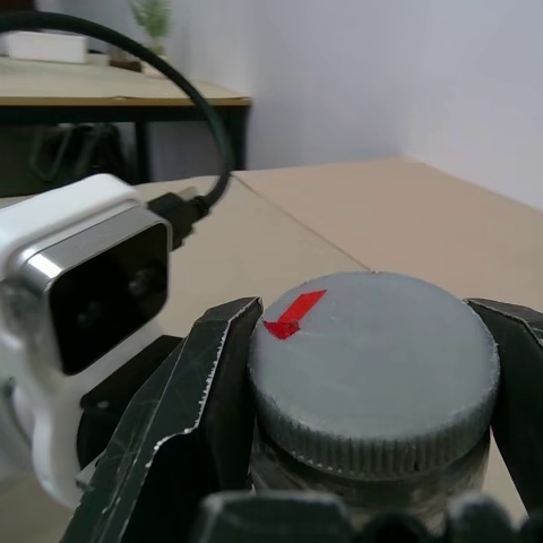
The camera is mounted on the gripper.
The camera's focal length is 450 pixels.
From where the picture was taken, the grey ribbed lid at pixel [375, 367] is about 0.077 meters away.
The breadth of the grey ribbed lid at pixel [375, 367] is about 0.042 meters.
